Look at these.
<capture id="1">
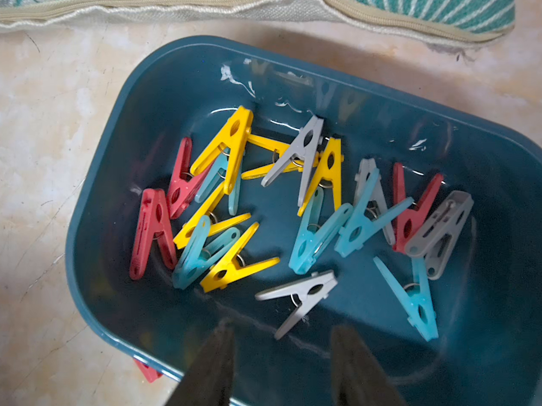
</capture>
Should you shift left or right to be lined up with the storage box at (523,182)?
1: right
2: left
1
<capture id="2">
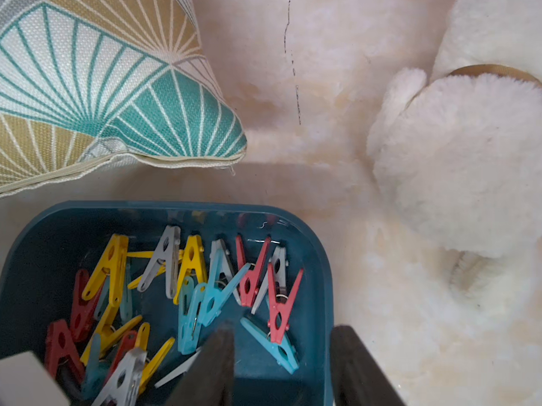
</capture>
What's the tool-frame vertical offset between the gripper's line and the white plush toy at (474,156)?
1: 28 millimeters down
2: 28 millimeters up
2
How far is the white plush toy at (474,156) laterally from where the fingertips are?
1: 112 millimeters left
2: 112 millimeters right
2
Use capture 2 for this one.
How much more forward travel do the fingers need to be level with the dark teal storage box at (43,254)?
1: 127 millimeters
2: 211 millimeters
1
